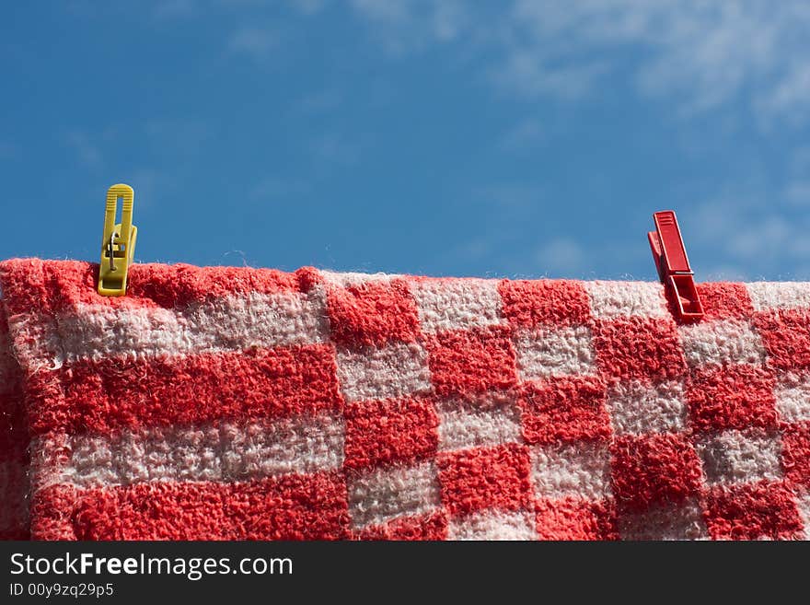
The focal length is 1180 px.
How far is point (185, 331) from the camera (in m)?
0.711
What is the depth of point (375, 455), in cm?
70.9
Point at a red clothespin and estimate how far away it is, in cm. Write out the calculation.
Position in the image: (675, 266)
Edges: (657, 212), (691, 320)
Size in pixels = sqrt((691 - 657)^2 + (320 - 212)^2) = 113 px
Actual size ≈ 7.6 cm
Depth = focal length * actual size / size in pixels = 1180 * 7.6 / 113 = 79.4 cm
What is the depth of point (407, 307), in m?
0.741
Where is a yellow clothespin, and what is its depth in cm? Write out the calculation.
Position in the image: (117, 242)
Edges: (111, 296), (122, 184)
Size in pixels = sqrt((122 - 111)^2 + (296 - 184)^2) = 113 px
Actual size ≈ 6.8 cm
Depth = focal length * actual size / size in pixels = 1180 * 6.8 / 113 = 71.0 cm
